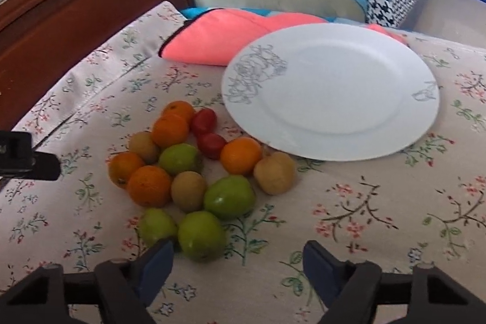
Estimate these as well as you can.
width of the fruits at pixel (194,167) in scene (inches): 1
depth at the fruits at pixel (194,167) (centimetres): 24
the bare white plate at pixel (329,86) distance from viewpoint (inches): 11
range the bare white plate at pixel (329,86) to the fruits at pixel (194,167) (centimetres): 15
